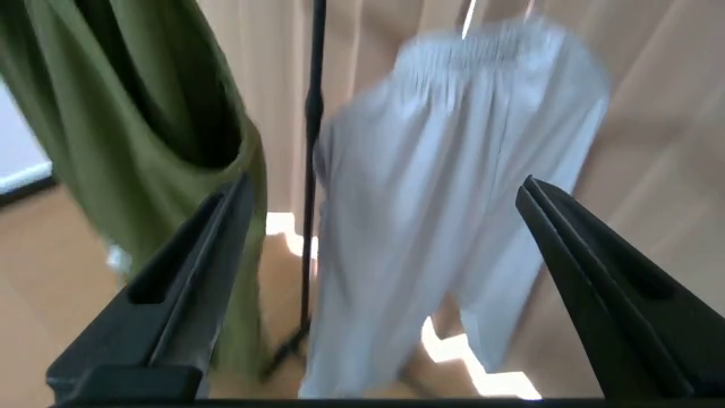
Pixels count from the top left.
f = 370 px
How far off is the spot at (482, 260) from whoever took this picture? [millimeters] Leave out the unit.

649

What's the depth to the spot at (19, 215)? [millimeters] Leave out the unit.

1386

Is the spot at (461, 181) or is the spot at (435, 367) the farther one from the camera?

spot at (435, 367)

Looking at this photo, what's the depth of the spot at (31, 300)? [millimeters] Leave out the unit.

1176

